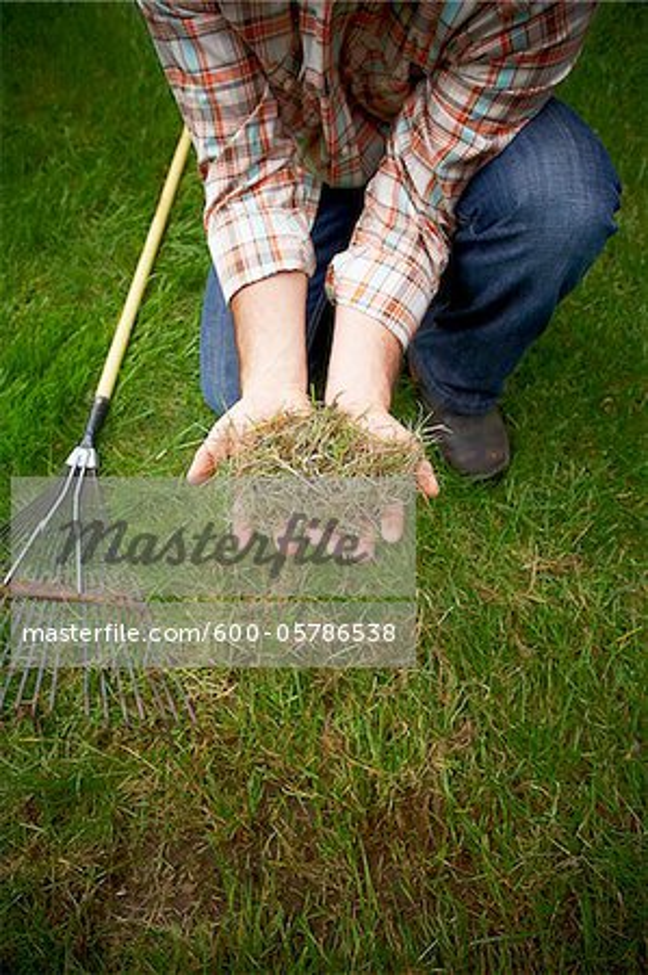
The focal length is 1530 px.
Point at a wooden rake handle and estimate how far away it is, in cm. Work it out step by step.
Location: (144, 271)
Edge pixels: (102, 399), (185, 128)
Size in pixels = √((185 − 102)² + (399 − 128)²) = 283 px
Physical size ≈ 37.4 cm
Distance from the camera = focal length × physical size ÷ size in pixels = 1530 × 37.4 ÷ 283 = 202.2 cm
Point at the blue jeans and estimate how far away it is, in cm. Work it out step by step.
Location: (484, 269)
Edge pixels: (211, 404), (618, 187)
Size in pixels = √((618 − 211)² + (404 − 187)²) = 461 px
Physical size ≈ 51.6 cm
Distance from the camera = focal length × physical size ÷ size in pixels = 1530 × 51.6 ÷ 461 = 171.3 cm
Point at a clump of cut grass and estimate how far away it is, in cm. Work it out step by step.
Location: (324, 449)
Edge pixels: (241, 447), (423, 451)
Size in pixels = √((423 − 241)² + (451 − 447)²) = 182 px
Physical size ≈ 18.0 cm
Distance from the camera = focal length × physical size ÷ size in pixels = 1530 × 18.0 ÷ 182 = 151.3 cm
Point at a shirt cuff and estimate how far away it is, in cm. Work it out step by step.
Location: (382, 287)
Edge pixels: (330, 265), (428, 306)
Size in pixels = √((428 − 330)² + (306 − 265)²) = 106 px
Physical size ≈ 11.2 cm
Distance from the camera = focal length × physical size ÷ size in pixels = 1530 × 11.2 ÷ 106 = 161.7 cm
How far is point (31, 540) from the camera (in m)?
1.793
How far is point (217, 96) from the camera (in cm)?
161.7
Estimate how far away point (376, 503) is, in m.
1.524
